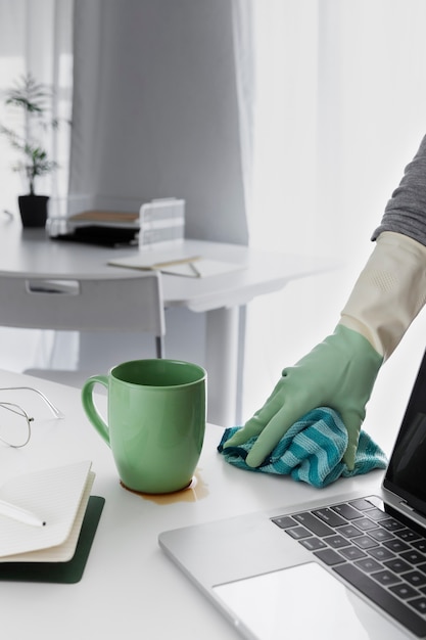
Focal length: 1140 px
range to the green rubber glove at (315,389) (millimetres): 1082
range to the laptop trackpad at (301,607) (millimetres): 822
the green ceramic mug at (152,421) range from camera (millimetres): 973
lens-to-surface at (56,452) distance (millimetres): 1094
Euclidean distance the green rubber glove at (315,389) to the laptop trackpad at (301,607) (millimetres): 298
camera range to the surface at (388,279) (millimetres): 1228
